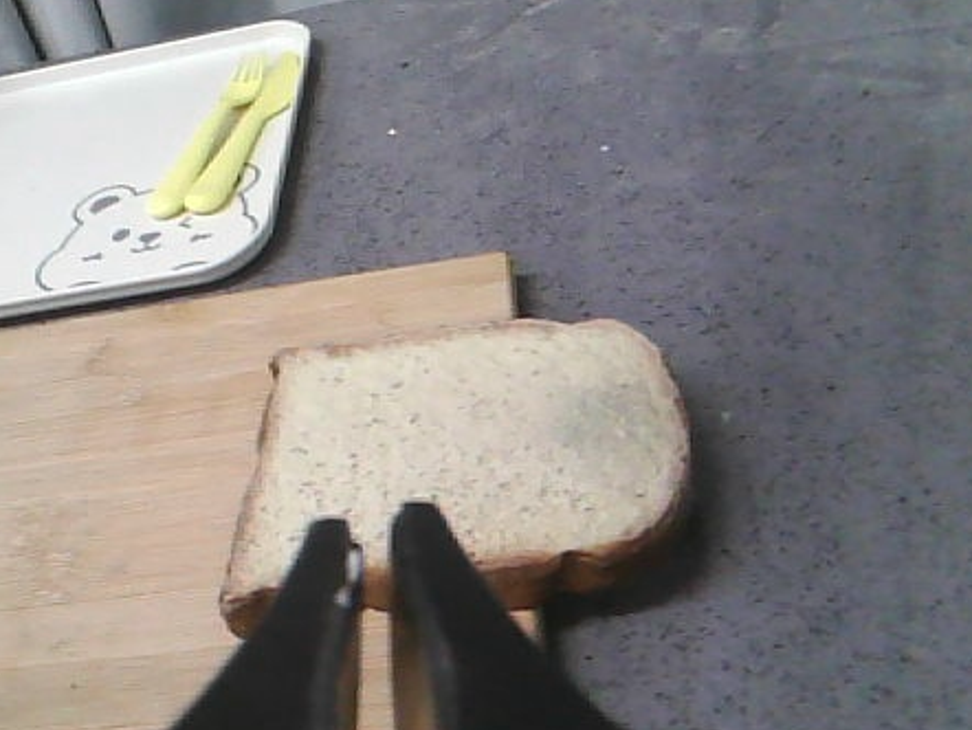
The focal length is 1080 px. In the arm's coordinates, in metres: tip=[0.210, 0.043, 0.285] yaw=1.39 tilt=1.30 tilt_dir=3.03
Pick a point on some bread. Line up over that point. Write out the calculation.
Bread: pixel (537, 429)
Where the gripper would land: below the picture
Offset right in the picture ≈ 0.011 m
Offset up in the picture ≈ 0.166 m
Picture right, in the arm's axes = (cos(yaw), sin(yaw)) = (cos(1.39), sin(1.39)) = (0.180, 0.984)
Picture up, in the arm's axes = (-sin(yaw), cos(yaw)) = (-0.984, 0.180)
Move = offset right × picture right + offset up × picture up = 0.011 × (0.180, 0.984) + 0.166 × (-0.984, 0.180) = (-0.161, 0.041) m
Goal = tip + move = (0.210, 0.043) + (-0.161, 0.041) = (0.049, 0.084) m
Distance to move = √((-0.161)² + 0.041²) = 0.166 m
Lined up before the move (within 0.02 m)? 0.166 ≥ 0.02, so no
